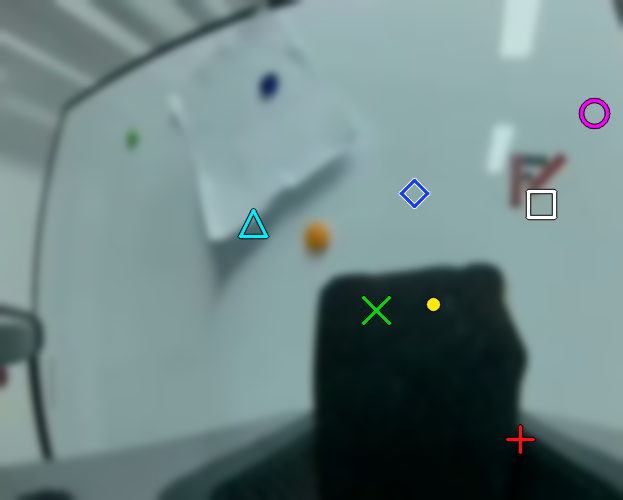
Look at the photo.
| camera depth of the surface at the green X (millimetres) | 91 |
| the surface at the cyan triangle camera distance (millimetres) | 406 |
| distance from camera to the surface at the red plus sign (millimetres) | 70 |
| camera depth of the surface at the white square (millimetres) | 249 |
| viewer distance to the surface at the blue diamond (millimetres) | 313 |
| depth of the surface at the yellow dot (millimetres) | 82 |
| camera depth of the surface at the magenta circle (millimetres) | 227 |
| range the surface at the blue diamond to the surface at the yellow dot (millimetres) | 252 |
